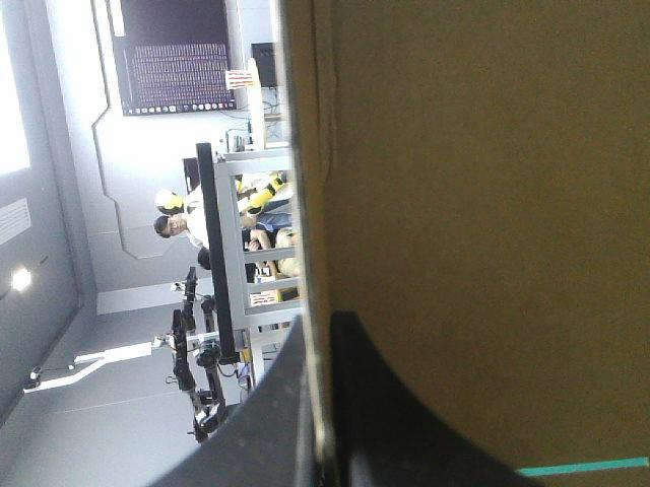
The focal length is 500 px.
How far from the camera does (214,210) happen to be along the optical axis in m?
1.545

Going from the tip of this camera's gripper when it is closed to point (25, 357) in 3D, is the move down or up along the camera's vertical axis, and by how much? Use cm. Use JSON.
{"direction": "down", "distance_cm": 107.9}

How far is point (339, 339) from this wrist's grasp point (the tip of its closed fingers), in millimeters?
21

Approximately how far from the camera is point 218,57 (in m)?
4.799

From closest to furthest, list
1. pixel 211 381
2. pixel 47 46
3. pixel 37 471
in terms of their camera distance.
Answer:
pixel 211 381
pixel 37 471
pixel 47 46

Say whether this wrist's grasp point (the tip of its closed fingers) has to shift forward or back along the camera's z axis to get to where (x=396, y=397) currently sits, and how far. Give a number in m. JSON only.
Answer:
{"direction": "back", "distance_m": 0.040}

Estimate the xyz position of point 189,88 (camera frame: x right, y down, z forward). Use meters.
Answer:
(-1.255, -1.244, 4.822)

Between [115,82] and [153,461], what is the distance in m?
3.251

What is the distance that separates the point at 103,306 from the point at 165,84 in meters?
2.347

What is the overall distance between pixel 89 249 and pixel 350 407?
216.05 inches

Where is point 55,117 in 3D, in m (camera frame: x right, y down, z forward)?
(-2.420, -0.927, 4.627)

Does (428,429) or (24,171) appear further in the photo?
(24,171)

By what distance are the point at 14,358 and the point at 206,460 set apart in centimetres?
460.2

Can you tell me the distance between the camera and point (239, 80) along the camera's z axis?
3281 millimetres

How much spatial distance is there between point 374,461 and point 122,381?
15.018 ft

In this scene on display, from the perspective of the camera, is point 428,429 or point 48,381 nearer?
point 428,429

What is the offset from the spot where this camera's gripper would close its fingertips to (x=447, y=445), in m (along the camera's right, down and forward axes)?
(0.015, -0.002, -0.054)

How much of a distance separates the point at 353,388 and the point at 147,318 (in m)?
5.427

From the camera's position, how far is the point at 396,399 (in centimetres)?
7.9

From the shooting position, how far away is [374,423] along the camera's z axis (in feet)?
0.238

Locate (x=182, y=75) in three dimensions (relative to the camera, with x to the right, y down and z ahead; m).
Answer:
(-1.310, -1.357, 4.776)

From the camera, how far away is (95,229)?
5.007 meters

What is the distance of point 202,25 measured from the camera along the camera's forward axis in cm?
469.5

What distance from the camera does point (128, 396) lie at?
3.991m

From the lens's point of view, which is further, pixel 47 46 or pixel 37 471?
pixel 47 46

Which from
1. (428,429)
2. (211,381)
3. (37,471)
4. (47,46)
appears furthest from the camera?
(47,46)

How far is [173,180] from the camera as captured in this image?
5.036 m
